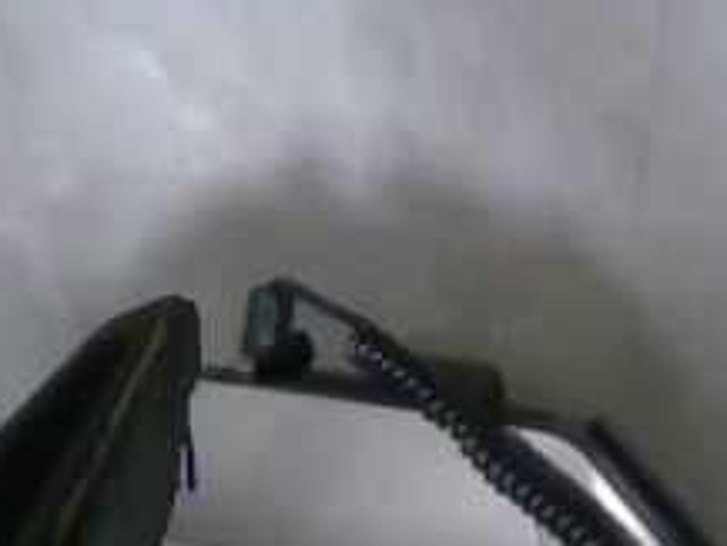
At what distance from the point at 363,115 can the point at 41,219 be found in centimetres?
27.7

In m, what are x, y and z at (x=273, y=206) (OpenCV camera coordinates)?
(-0.064, -0.048, 0.841)

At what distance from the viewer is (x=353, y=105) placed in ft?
2.687

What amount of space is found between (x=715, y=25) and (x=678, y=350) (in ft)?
0.722

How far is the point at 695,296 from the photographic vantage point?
0.724 m

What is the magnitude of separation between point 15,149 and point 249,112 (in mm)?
202

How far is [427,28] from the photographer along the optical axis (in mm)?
800

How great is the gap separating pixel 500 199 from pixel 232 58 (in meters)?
0.232

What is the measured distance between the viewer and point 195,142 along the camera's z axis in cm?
86.6

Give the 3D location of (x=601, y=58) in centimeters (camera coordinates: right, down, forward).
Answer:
(16.4, -14.7, 75.3)

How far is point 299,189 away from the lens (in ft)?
2.735

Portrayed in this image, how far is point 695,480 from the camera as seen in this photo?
28.55 inches

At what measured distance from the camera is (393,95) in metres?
0.807

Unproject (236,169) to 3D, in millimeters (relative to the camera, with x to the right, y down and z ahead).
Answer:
(-91, -76, 853)

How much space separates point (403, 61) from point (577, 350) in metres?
0.241

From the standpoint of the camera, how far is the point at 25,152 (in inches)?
36.21

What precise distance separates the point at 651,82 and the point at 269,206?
0.962ft

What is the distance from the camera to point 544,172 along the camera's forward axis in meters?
0.765
